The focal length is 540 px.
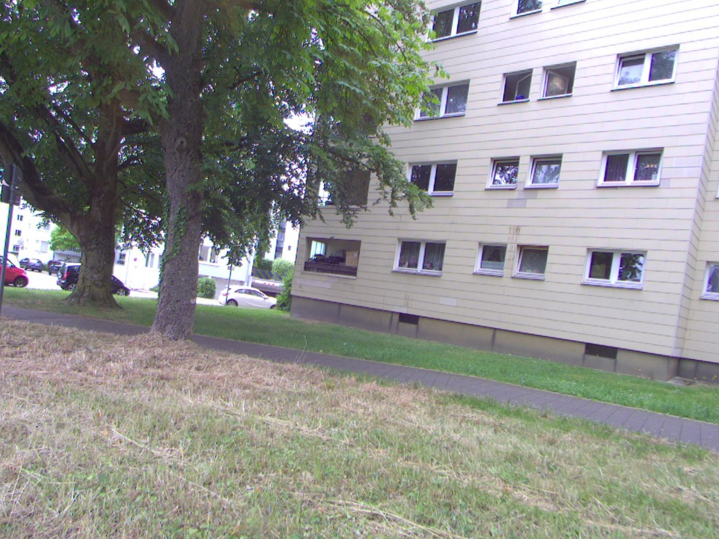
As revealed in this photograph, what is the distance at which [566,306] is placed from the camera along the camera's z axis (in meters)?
16.1

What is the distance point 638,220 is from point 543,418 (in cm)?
1041

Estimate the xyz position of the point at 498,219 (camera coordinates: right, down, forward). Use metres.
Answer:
(4.32, -1.46, 17.63)

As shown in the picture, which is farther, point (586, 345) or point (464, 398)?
point (586, 345)

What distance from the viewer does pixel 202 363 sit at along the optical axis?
6.66m

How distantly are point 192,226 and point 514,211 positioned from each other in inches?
475

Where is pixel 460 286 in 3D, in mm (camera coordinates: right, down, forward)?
(3275, 577, 18105)

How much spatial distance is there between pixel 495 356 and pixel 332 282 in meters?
7.91

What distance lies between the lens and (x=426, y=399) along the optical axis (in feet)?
23.3

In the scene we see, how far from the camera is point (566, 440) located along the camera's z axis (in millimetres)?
5885

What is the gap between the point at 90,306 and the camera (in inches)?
556

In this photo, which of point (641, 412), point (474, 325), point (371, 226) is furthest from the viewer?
point (371, 226)

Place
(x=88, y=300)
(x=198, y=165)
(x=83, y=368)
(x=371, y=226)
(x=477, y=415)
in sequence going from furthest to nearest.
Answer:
(x=371, y=226) → (x=88, y=300) → (x=198, y=165) → (x=477, y=415) → (x=83, y=368)

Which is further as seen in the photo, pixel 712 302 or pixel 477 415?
pixel 712 302

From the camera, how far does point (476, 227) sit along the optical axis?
1805 centimetres

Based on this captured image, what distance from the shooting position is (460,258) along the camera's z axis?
59.8 feet

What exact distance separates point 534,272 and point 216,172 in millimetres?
12020

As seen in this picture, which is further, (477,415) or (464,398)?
(464,398)

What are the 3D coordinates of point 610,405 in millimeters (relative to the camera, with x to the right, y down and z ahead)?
(4112, 2177, 9267)

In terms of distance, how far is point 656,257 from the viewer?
15002mm

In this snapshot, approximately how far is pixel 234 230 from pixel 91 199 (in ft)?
16.6

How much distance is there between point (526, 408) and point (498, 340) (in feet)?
32.8

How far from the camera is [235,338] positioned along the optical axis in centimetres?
1205
